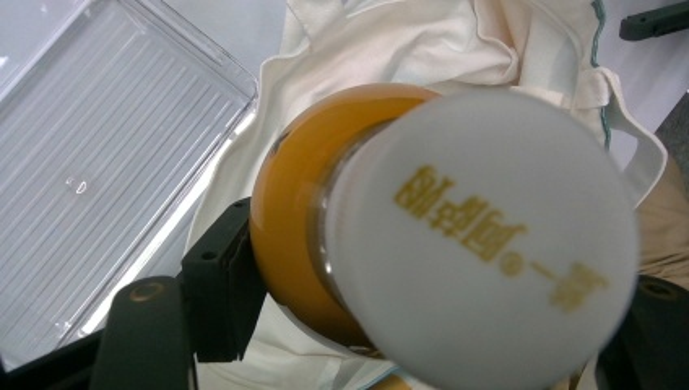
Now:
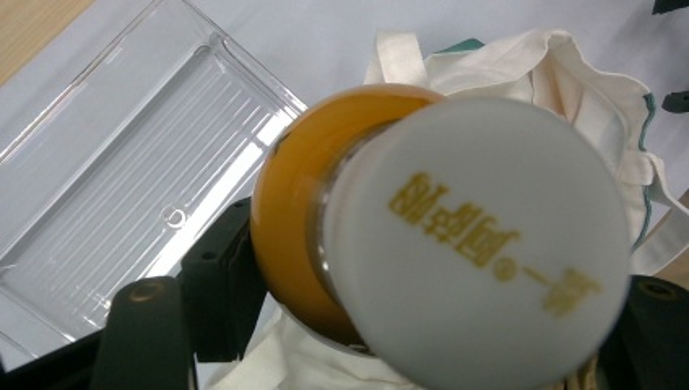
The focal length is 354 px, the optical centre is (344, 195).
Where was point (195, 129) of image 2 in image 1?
[101, 86]
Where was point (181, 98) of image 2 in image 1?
[81, 51]
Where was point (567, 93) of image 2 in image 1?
[515, 21]
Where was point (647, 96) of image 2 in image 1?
[595, 3]
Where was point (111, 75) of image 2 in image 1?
out of view
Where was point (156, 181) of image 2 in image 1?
[59, 147]
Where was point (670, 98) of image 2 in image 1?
[626, 22]
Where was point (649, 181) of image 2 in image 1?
[605, 101]
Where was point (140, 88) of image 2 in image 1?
[30, 41]
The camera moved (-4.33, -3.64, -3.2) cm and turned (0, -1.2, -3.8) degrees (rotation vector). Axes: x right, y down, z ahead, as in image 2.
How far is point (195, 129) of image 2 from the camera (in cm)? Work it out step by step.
In image 1: (101, 86)
Lens distortion: small
Without the rotation = (101, 86) rotated by (0, 1.2, 3.8) degrees = (119, 72)
Shift in x = 119 - 195 = -76 px
Pixels from centre = 119 - 344 = -225 px
Depth = (focal length × move right - pixels from centre × move ahead) / shift = (354 × (-4.33) - (-225) × (-3.2)) / (-76) = (-1532.82 - 720) / (-76) = -2252.82 / (-76) = 29.6 cm
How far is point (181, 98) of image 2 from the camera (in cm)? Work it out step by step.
In image 1: (81, 51)
Lens distortion: small
Without the rotation = (81, 51) rotated by (0, 1.2, 3.8) degrees = (102, 37)
Shift in x = 102 - 181 = -79 px
Pixels from centre = 102 - 344 = -242 px
Depth = (focal length × move right - pixels from centre × move ahead) / shift = (354 × (-4.33) - (-242) × (-3.2)) / (-79) = (-1532.82 - 774.4) / (-79) = -2307.22 / (-79) = 29.2 cm
